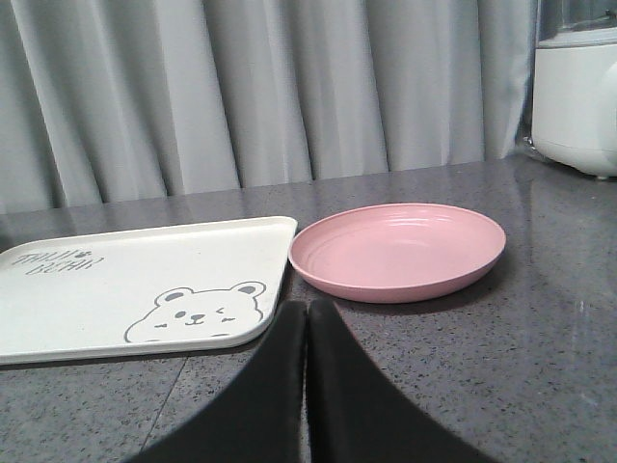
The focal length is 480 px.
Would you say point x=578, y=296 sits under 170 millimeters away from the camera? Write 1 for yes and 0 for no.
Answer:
0
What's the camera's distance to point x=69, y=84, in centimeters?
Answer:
Roughly 79.8 centimeters
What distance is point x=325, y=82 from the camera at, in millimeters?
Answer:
Roughly 775 millimeters
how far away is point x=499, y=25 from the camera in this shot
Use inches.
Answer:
Roughly 28.6 inches
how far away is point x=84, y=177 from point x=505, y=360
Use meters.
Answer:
Roughly 0.763 meters
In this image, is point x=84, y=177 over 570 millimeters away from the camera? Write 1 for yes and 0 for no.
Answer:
1
